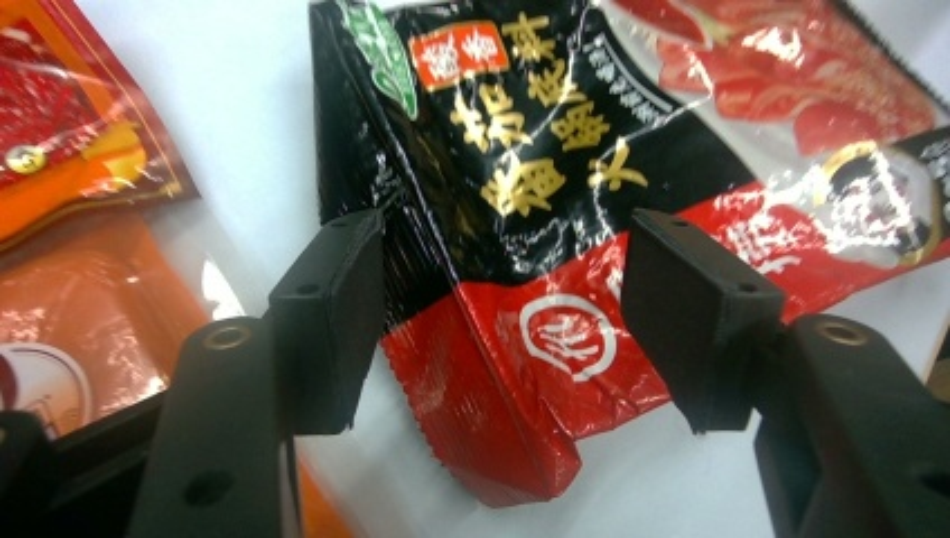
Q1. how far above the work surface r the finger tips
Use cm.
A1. approx. 4.3 cm

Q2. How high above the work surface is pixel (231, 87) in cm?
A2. approx. 0.0 cm

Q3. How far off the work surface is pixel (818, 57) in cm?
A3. approx. 3.9 cm

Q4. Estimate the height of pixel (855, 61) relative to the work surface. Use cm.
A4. approx. 3.9 cm

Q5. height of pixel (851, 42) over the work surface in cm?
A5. approx. 3.8 cm

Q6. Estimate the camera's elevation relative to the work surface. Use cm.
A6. approx. 13.8 cm

